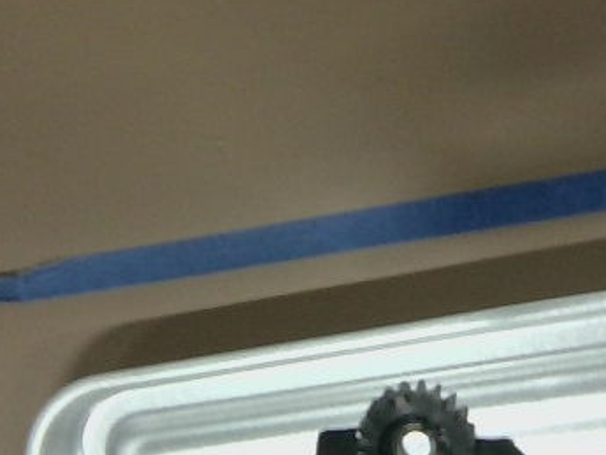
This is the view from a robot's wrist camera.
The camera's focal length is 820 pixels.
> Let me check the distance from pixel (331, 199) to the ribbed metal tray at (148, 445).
8.5 centimetres
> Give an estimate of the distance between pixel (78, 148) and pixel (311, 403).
9.1 centimetres
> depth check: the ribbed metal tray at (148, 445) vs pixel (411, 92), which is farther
the ribbed metal tray at (148, 445)
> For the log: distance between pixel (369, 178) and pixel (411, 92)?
2.4 centimetres
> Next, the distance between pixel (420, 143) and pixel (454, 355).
5.3 centimetres
